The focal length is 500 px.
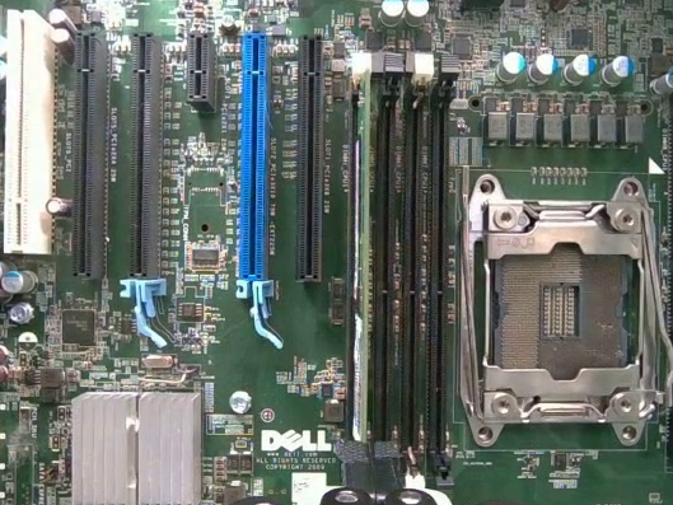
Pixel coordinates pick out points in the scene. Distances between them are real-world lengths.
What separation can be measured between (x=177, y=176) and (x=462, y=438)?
0.149 meters

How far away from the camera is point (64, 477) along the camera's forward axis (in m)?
0.188

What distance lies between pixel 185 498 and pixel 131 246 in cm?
9.5

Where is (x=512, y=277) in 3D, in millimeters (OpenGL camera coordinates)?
(67, -10, -190)

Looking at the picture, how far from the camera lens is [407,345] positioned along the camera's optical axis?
18.9 cm

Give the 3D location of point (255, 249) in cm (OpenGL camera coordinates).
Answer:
(-3.0, 0.1, -18.7)

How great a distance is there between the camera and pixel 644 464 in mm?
190

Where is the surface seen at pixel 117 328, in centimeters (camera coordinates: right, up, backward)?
(-8.4, -2.9, -19.1)

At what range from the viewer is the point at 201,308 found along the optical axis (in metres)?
0.191

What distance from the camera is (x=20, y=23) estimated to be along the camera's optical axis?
0.181 meters

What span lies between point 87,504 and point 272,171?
14.0 centimetres

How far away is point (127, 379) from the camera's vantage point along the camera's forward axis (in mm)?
190

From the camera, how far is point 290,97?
196mm

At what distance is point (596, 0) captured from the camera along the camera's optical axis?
0.198 meters

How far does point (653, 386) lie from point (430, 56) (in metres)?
0.150

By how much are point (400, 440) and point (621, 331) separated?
0.096 m

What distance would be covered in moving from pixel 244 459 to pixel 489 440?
0.094 meters

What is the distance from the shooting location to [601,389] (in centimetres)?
18.7
